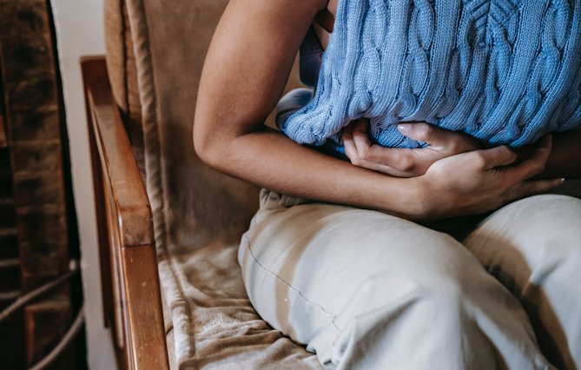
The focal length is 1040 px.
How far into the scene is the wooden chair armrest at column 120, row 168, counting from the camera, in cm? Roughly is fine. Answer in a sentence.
The camera is separated from the wooden chair armrest at column 120, row 168 by 119 cm.
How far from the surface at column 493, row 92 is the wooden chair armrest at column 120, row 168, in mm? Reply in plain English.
Straight-line distance, the wooden chair armrest at column 120, row 168 to the surface at column 493, row 92: 428 mm.
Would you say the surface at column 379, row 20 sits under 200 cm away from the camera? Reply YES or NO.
YES
